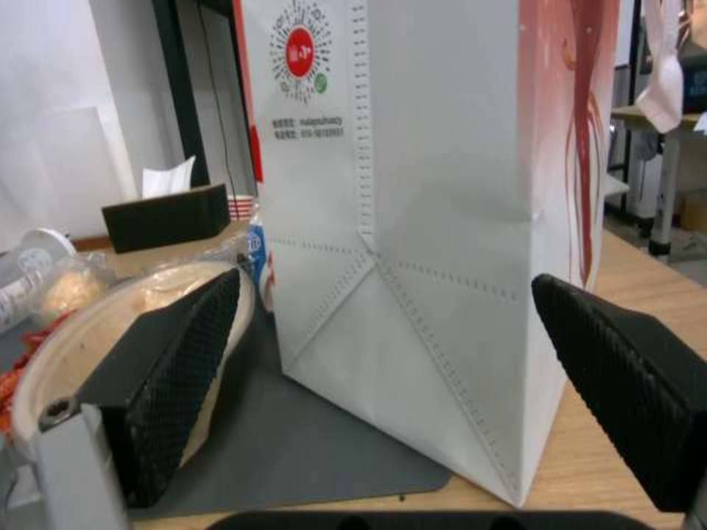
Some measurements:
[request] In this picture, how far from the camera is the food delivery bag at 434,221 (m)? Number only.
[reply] 0.167
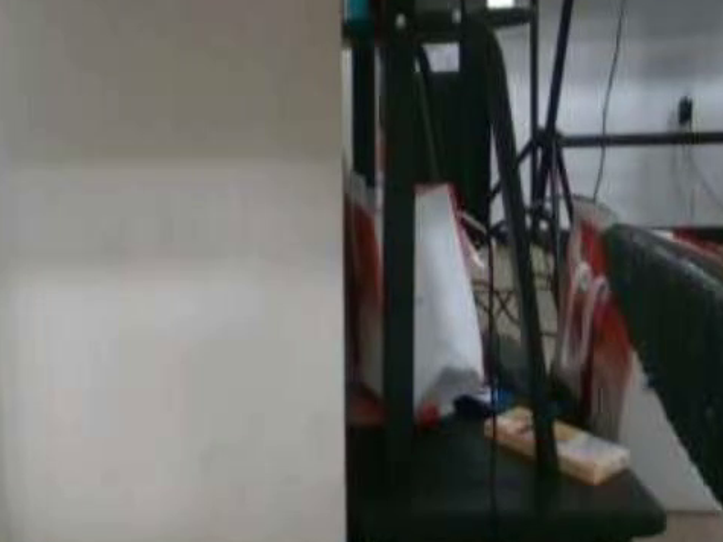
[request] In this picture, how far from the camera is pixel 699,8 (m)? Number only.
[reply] 2.964
